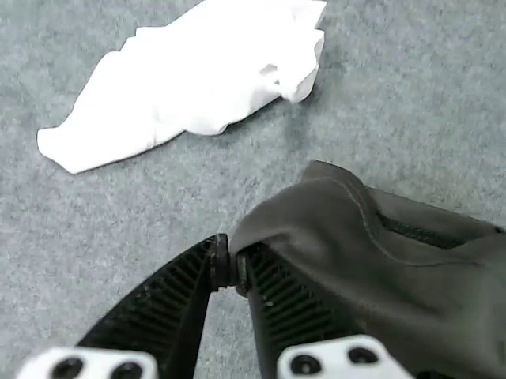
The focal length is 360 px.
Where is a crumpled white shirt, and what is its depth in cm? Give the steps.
Pixel: (190, 75)
Endpoints: (161, 26), (205, 134)
Apparent span = √((205 − 161)² + (134 − 26)²) = 117 px
Actual span ≈ 10.4 cm
Depth = focal length × actual span / apparent span = 360 × 10.4 / 117 = 32.0 cm
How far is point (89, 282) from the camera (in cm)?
31.5
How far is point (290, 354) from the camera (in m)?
0.075
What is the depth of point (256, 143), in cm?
32.4
